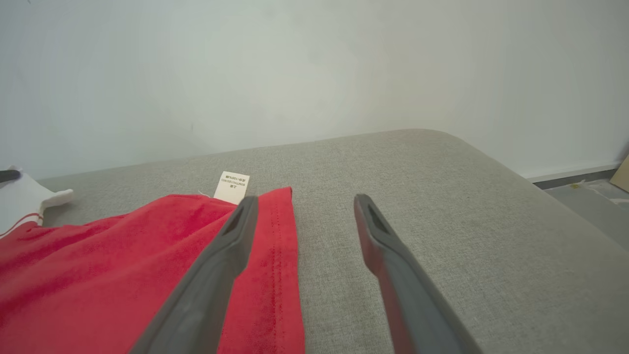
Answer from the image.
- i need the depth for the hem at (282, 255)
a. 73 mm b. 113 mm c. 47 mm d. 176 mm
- d
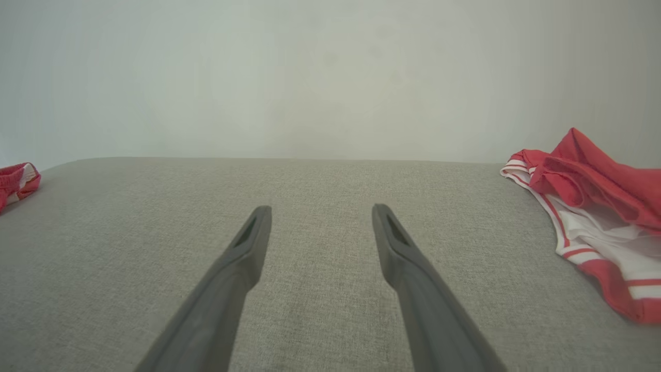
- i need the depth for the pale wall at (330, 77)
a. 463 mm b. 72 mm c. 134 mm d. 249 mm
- a
